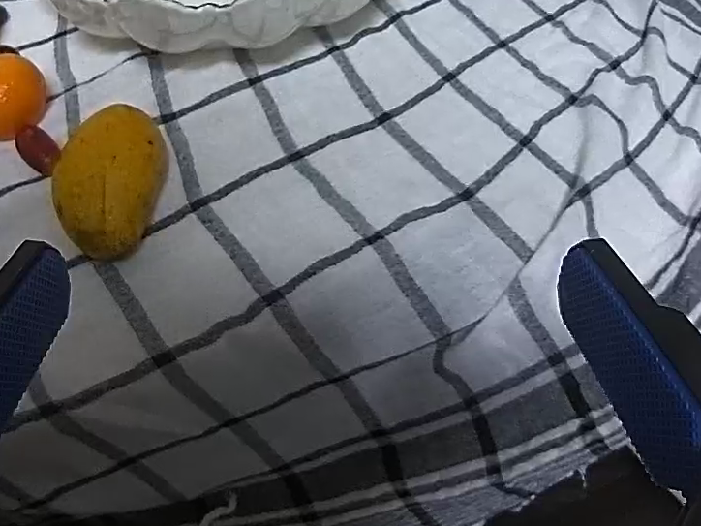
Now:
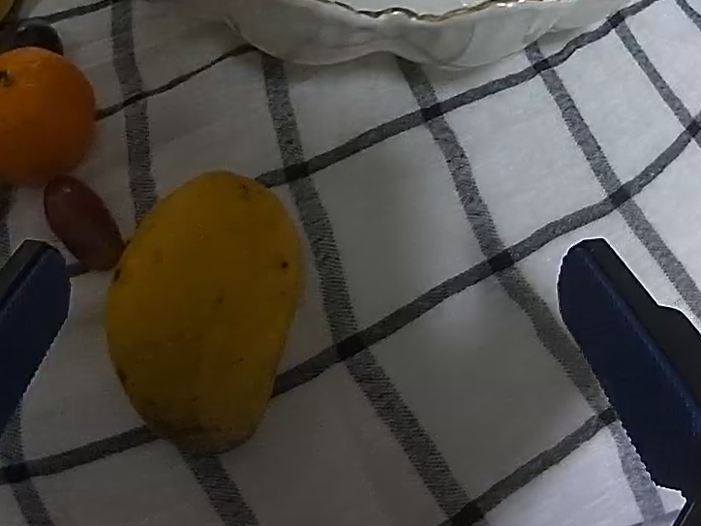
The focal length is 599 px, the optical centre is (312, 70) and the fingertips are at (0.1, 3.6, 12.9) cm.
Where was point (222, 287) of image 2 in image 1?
[116, 150]
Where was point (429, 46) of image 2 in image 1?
[238, 29]
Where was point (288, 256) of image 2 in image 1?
[153, 140]
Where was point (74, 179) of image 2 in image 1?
[35, 127]
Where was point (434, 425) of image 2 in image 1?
[250, 245]
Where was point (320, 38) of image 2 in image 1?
[171, 27]
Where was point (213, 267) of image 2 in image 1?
[110, 142]
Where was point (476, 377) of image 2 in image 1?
[281, 221]
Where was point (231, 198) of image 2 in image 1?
[123, 111]
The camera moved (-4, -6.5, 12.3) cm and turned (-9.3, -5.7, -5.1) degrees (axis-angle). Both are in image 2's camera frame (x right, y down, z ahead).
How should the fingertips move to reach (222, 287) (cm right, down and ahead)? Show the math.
Match in image 1: (116, 150)
Lens distortion: small
With the camera's turn undone = (116, 150) rotated by (9.3, 5.7, 5.1) degrees = (179, 37)
Disparity in y = 37 - 287 = -250 px
Pixels from centre = 37 - 70 = -33 px
Depth = (focal length * move down - pixels from centre * move ahead) / disparity = (599 * (-6.5) - (-33) * 12.3) / (-250) = (-3893.5 - (-405.9)) / (-250) = -3487.6 / (-250) = 14.0 cm
Right of the camera ≈ -2.2 cm
Down from the camera ≈ 5.3 cm
Offset = (right, down, depth) - fingertips = (-2.2, 5.3, 14.0) - (0.1, 3.6, 12.9) = (-2.3, 1.7, 1.1) cm
Between the fingers? no
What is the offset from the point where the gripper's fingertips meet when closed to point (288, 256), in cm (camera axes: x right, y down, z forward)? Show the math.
Match in image 1: (153, 140)
Lens distortion: small
With the camera's turn undone = (153, 140) rotated by (9.3, 5.7, 5.1) degrees = (215, 31)
Disparity in y = 31 - 256 = -225 px
Pixels from centre = 31 - 70 = -39 px
Depth = (focal length * move down - pixels from centre * move ahead) / disparity = (599 * (-6.5) - (-39) * 12.3) / (-225) = (-3893.5 - (-479.7)) / (-225) = -3413.8 / (-225) = 15.2 cm
Right of the camera ≈ -0.6 cm
Down from the camera ≈ 4.9 cm
Offset = (right, down, depth) - fingertips = (-0.6, 4.9, 15.2) - (0.1, 3.6, 12.9) = (-0.7, 1.3, 2.3) cm
Between the fingers? no
